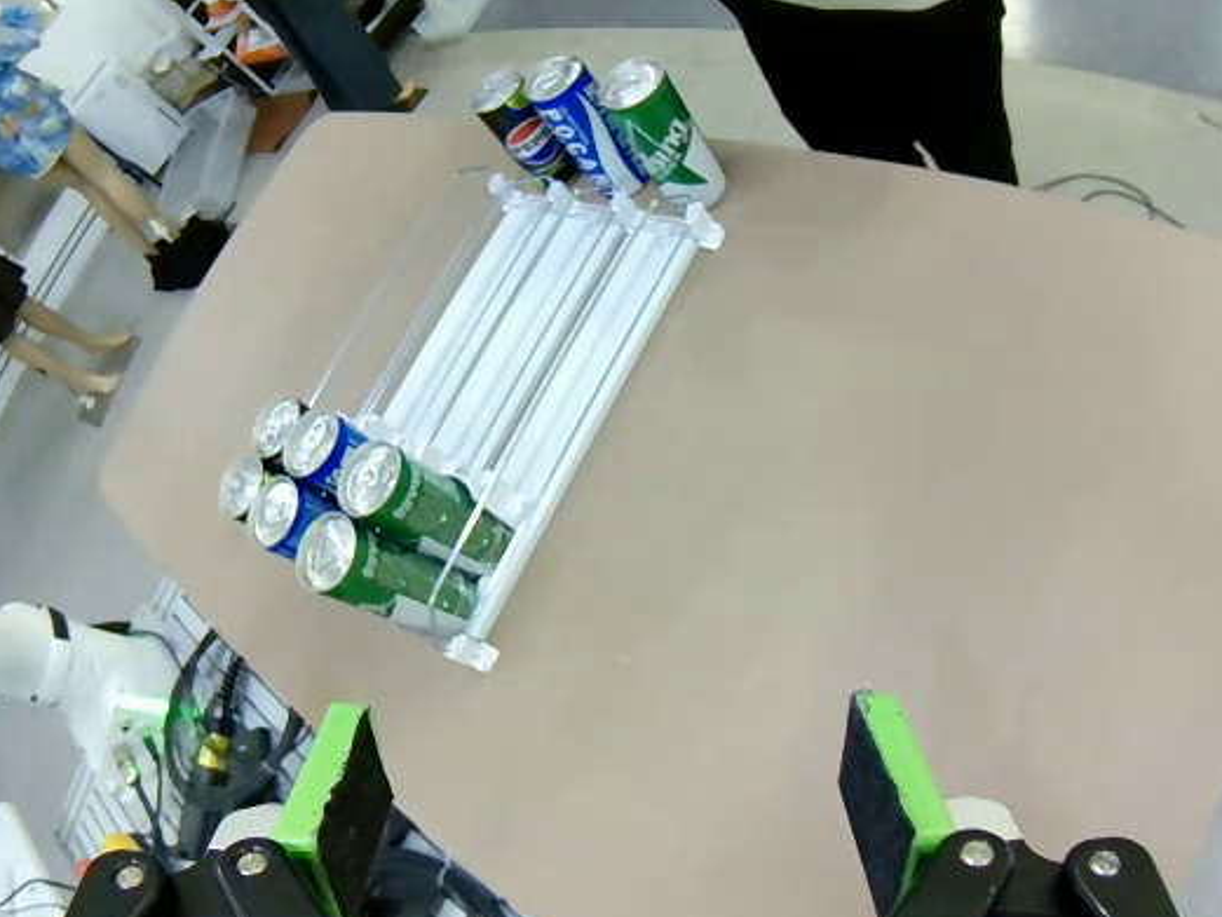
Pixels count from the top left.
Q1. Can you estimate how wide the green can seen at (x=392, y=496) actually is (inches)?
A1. 2.0 inches.

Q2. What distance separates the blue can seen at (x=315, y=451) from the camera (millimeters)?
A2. 548 millimeters.

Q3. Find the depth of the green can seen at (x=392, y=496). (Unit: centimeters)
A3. 50.5 centimeters.

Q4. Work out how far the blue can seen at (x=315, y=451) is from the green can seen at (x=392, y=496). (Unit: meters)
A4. 0.084 meters.

